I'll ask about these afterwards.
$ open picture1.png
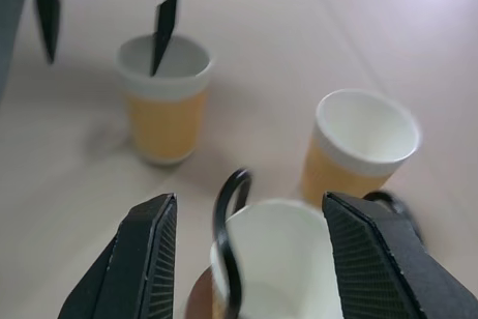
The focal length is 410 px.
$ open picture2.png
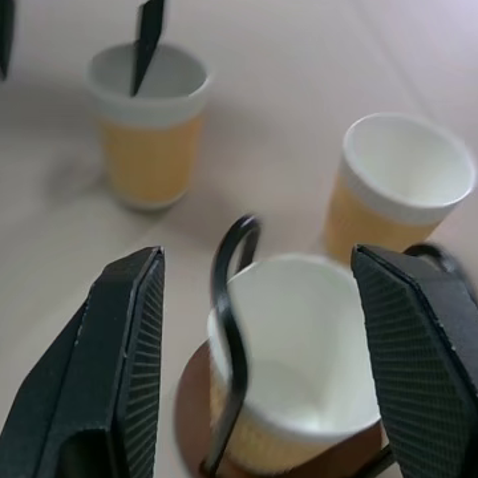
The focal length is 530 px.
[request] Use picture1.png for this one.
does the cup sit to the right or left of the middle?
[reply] left
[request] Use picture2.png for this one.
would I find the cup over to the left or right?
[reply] left
